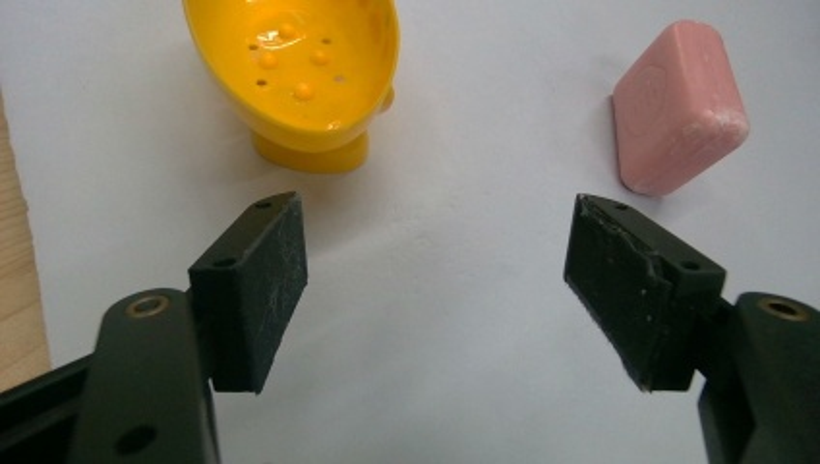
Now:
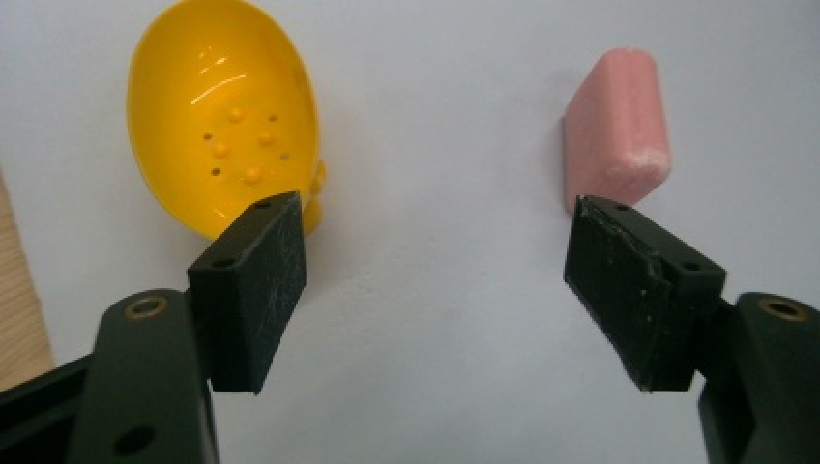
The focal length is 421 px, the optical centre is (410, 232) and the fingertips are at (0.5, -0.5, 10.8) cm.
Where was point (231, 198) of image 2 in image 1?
[278, 109]
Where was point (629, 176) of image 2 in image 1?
[708, 135]
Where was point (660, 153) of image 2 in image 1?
[739, 115]
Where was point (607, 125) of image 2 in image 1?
[680, 87]
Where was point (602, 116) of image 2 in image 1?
[672, 79]
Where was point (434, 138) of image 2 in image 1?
[484, 96]
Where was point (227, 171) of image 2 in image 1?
[274, 83]
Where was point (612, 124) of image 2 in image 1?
[685, 85]
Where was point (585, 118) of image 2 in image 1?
[646, 87]
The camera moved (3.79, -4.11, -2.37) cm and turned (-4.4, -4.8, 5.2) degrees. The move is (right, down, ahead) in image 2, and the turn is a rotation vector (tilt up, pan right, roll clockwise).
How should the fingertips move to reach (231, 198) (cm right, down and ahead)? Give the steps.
In image 1: (278, 109)
Lens distortion: small
Corrected for the turn = (278, 109) rotated by (4.4, 4.8, -5.2) degrees = (301, 88)
Shift in y = 88 - 198 = -110 px
Pixels from centre = 88 - 232 = -144 px
Depth = (focal length × move down - pixels from centre × move ahead) / shift = (421 × (-4.11) - (-144) × (-2.37)) / (-110) = (-1730.31 - 341.28) / (-110) = -2071.59 / (-110) = 18.8 cm
Right of the camera = (x - centre x) × depth / focal length = (231 - 410) × 18.8 / 421 = -8.0 cm
Down from the camera = (y - centre y) × depth / focal length = (198 - 232) × 18.8 / 421 = -1.5 cm
Offset = (right, down, depth) - fingertips = (-8.0, -1.5, 18.8) - (0.5, -0.5, 10.8) = (-8.5, -1.0, 8.0) cm
If I closed now, would that point be between the fingertips? no
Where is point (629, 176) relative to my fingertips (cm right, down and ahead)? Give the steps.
In image 1: (708, 135)
Lens distortion: small
Corrected for the turn = (708, 135) rotated by (4.4, 4.8, -5.2) degrees = (760, 61)
Shift in x = 760 - 629 = 131 px
Pixels from centre = 760 - 410 = 350 px
Depth = (focal length × move right - pixels from centre × move ahead) / shift = (421 × 3.79 - 350 × (-2.37)) / 131 = (1595.59 - (-829.5)) / 131 = 2425.09 / 131 = 18.5 cm
Right of the camera = (x - centre x) × depth / focal length = (629 - 410) × 18.5 / 421 = 9.6 cm
Down from the camera = (y - centre y) × depth / focal length = (176 - 232) × 18.5 / 421 = -2.5 cm
Offset = (right, down, depth) - fingertips = (9.6, -2.5, 18.5) - (0.5, -0.5, 10.8) = (9.1, -2.0, 7.7) cm
If I closed now, would that point be between the fingertips? no
